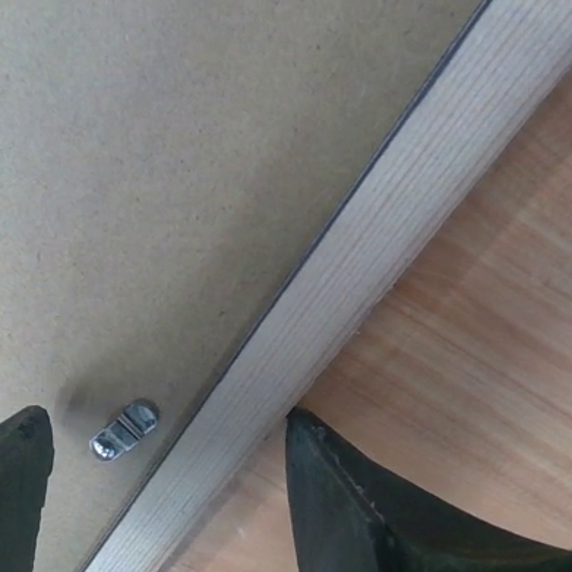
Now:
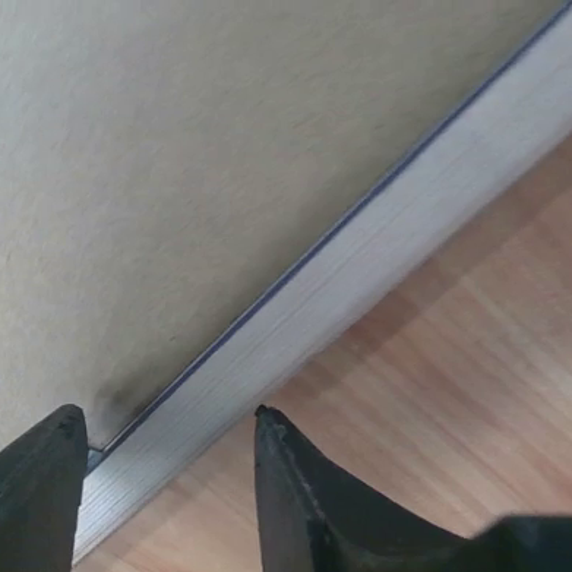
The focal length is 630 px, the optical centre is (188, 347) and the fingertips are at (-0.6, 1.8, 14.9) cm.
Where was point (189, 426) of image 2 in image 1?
[241, 418]
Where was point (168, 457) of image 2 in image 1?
[227, 453]
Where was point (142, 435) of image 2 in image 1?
[198, 428]
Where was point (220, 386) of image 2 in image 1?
[263, 373]
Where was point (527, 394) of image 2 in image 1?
out of view
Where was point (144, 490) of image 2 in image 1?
[207, 492]
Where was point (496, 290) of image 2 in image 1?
[559, 219]
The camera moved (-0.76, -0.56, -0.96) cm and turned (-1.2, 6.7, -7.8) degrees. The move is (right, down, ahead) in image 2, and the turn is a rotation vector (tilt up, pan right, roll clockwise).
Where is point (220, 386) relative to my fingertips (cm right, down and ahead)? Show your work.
Match in image 1: (263, 373)
Lens distortion: small
Without the rotation = (263, 373) rotated by (1.2, -6.7, 7.8) degrees = (186, 365)
Shift in x = 186 - 220 = -34 px
Pixels from centre = 186 - 188 = -2 px
Depth = (focal length * move right - pixels from centre * move ahead) / shift = (630 * (-0.76) - (-2) * (-0.96)) / (-34) = (-478.8 - 1.92) / (-34) = -480.72 / (-34) = 14.1 cm
Right of the camera = (x - centre x) * depth / focal length = (220 - 188) * 14.1 / 630 = 0.7 cm
Down from the camera = (y - centre y) * depth / focal length = (386 - 347) * 14.1 / 630 = 0.9 cm
Offset = (right, down, depth) - fingertips = (0.7, 0.9, 14.1) - (-0.6, 1.8, 14.9) = (1.3, -0.9, -0.8) cm
Would the fingertips close on that exact spot? maybe
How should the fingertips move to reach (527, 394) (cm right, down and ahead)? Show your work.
Match in image 1: out of view, so can't triangulate
Depth by eye: about 14.3 cm
Right of the camera = (x - centre x) * depth / focal length = (527 - 188) * 14.3 / 630 = 7.7 cm
Down from the camera = (y - centre y) * depth / focal length = (394 - 347) * 14.3 / 630 = 1.1 cm
Offset = (right, down, depth) - fingertips = (7.7, 1.1, 14.3) - (-0.6, 1.8, 14.9) = (8.3, -0.7, -0.6) cm
Would the fingertips close on that exact spot? no
